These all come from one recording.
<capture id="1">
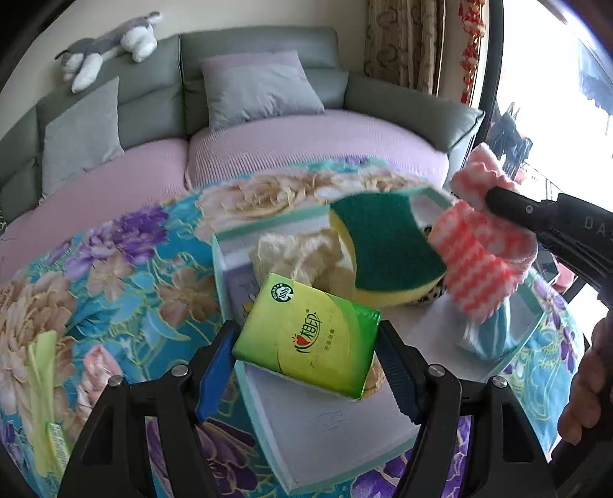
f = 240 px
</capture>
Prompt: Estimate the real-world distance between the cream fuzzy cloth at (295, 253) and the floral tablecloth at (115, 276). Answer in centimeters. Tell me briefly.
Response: That's roughly 23.1 centimeters.

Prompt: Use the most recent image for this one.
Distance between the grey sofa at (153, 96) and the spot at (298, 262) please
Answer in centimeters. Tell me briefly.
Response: Roughly 98.6 centimeters in a straight line.

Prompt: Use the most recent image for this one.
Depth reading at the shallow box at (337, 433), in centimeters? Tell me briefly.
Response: About 13.2 centimeters from the camera.

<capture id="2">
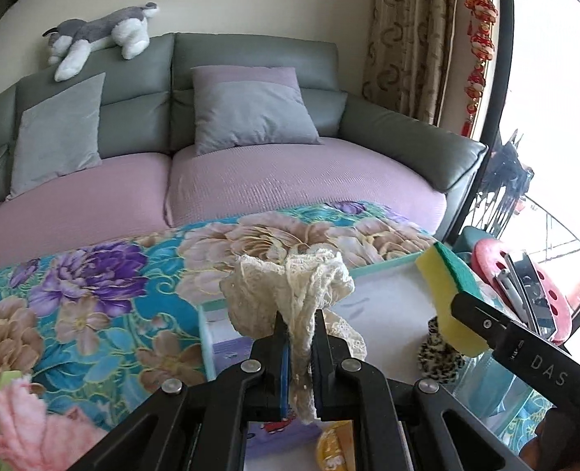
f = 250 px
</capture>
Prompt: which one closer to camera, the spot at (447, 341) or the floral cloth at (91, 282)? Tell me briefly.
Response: I'd say the spot at (447, 341).

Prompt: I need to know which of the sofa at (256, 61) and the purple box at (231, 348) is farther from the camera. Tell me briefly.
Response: The sofa is further.

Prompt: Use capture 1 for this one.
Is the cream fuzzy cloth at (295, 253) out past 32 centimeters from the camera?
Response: no

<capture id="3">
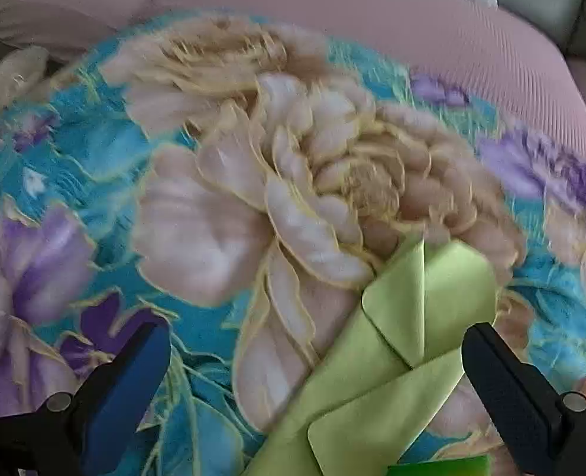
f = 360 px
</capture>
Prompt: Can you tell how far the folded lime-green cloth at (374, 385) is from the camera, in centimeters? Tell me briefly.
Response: 16.9 centimeters from the camera.

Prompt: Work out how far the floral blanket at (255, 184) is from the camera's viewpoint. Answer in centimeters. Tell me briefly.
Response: It's about 22.4 centimeters away.

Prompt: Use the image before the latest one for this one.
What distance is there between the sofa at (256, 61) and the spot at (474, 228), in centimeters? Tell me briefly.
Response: It comes to 117.1 centimeters.

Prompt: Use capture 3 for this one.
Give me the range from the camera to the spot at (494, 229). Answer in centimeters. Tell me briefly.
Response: I'd say 22.7 centimeters.

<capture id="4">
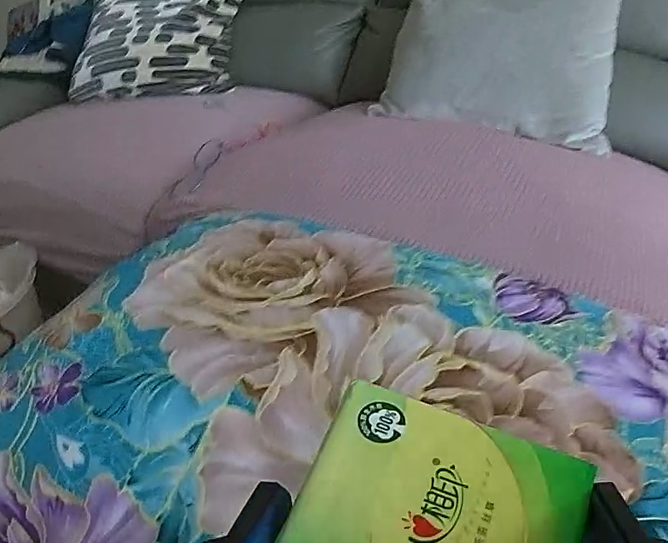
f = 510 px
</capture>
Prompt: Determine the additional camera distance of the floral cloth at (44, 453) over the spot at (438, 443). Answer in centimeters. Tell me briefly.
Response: My estimate is 16.8 centimeters.

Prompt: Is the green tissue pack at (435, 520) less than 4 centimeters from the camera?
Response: no

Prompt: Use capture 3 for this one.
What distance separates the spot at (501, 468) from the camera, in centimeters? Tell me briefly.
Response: Depth: 14.2 centimeters.

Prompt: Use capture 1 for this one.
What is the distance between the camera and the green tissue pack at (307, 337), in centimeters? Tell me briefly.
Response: The depth is 10.1 centimeters.

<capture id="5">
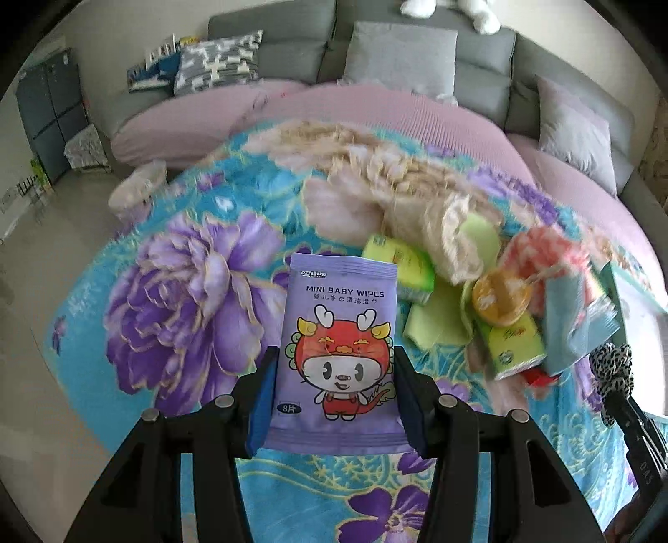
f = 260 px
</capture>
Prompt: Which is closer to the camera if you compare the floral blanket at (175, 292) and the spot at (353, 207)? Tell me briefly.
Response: the floral blanket at (175, 292)

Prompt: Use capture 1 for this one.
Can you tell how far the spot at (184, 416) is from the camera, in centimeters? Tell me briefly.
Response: Approximately 5.2 centimeters.

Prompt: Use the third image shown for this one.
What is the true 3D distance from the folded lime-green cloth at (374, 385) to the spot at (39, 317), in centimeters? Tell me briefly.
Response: My estimate is 18.6 centimeters.

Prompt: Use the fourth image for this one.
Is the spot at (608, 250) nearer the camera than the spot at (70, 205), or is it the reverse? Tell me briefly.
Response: The spot at (608, 250) sits closer.

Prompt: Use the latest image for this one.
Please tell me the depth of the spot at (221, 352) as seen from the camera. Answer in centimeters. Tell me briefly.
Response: 17.4 centimeters, roughly.

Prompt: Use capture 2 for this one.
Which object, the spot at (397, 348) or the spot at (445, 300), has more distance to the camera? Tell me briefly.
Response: The spot at (397, 348) sits farther back.

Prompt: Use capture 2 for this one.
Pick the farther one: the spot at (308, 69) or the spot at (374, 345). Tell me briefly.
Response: The spot at (308, 69), by depth.

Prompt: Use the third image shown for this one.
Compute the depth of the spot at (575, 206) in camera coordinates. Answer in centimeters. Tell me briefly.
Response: It's about 25.2 centimeters away.

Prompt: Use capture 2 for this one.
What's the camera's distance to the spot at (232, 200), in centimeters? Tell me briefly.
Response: The depth is 47.2 centimeters.

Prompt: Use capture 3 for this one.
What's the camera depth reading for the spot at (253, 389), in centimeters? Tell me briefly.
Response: Depth: 16.4 centimeters.

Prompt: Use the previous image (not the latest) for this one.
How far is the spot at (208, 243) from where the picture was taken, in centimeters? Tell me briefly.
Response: That's 47.6 centimeters.

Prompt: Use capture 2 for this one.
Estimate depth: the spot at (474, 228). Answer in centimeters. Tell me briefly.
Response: It's roughly 90.2 centimeters from the lens.

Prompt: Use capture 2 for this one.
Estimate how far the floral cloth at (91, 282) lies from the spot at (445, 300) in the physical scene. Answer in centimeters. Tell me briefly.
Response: It comes to 38.2 centimeters.

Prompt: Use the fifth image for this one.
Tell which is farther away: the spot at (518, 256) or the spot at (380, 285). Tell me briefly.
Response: It's the spot at (518, 256).

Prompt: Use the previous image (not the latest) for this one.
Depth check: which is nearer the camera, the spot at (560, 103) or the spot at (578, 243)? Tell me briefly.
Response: Pretty sure it's the spot at (578, 243).

